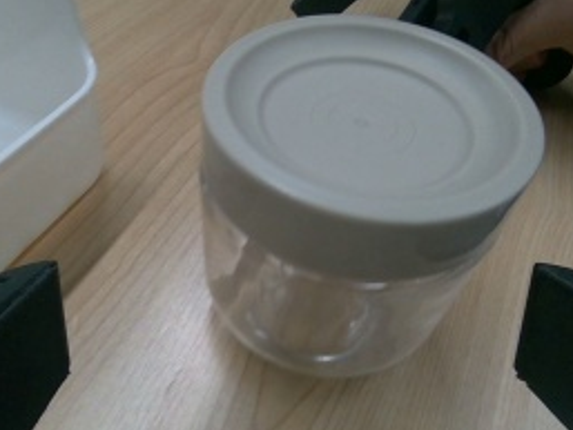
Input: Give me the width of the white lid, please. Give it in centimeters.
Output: 7.4 cm
